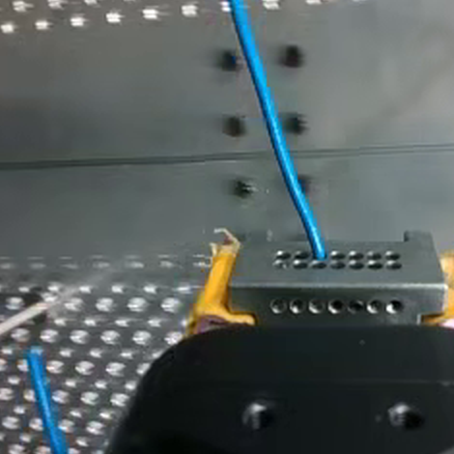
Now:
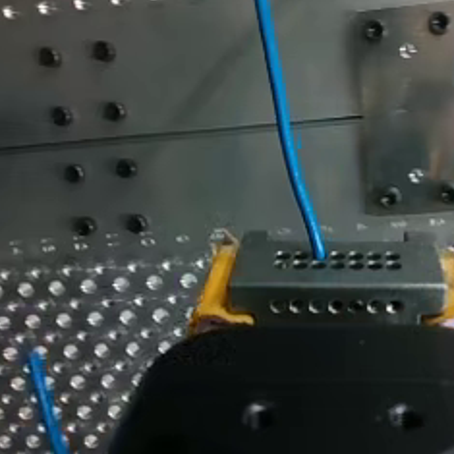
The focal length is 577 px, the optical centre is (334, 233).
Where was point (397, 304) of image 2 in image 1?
moved
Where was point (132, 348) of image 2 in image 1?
hidden
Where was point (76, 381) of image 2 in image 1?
hidden
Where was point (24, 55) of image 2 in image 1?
[200, 57]
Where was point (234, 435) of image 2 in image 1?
on the gripper
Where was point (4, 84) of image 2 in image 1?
[178, 86]
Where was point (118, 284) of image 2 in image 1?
hidden
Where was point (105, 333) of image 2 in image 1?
hidden
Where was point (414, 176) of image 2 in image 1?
out of view
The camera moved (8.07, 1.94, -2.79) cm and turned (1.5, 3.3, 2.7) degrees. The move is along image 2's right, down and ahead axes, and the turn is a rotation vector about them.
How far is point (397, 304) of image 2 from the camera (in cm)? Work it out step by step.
Same point in image 1: it moved, so can't triangulate
Depth by eye ≈ 11.4 cm
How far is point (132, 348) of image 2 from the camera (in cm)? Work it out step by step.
Same point in image 1: hidden, so can't triangulate
Depth by eye ≈ 34.3 cm
